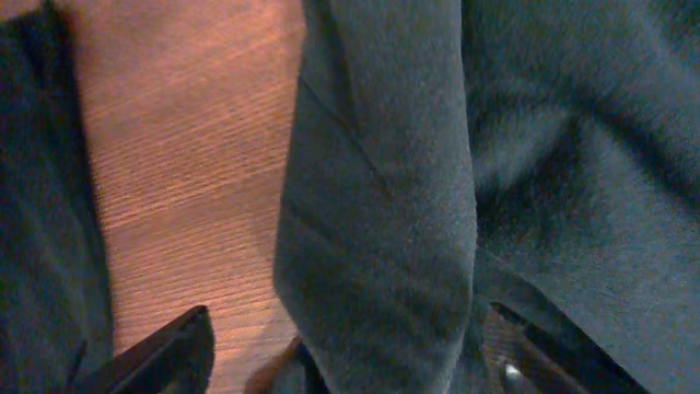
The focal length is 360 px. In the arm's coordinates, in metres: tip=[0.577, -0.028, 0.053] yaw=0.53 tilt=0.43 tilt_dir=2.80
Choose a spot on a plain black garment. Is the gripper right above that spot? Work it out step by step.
Plain black garment: at (497, 129)
Going straight down, the gripper lands at: (384, 266)
Gap right in the image ≈ 0.040 m
Gap up in the image ≈ 0.054 m
Image right, in the arm's axes = (cos(yaw), sin(yaw)) = (cos(0.53), sin(0.53)) = (0.863, 0.506)
Image up, in the arm's axes = (-sin(yaw), cos(yaw)) = (-0.506, 0.863)
Move = gap right × image right + gap up × image up = 0.040 × (0.863, 0.506) + 0.054 × (-0.506, 0.863) = (0.007, 0.067) m
Target = tip + move = (0.577, -0.028) + (0.007, 0.067) = (0.584, 0.039) m
Distance to move = √(0.007² + 0.067²) = 0.067 m
Lined up (within 0.02 m)? 0.067 ≥ 0.02, so no
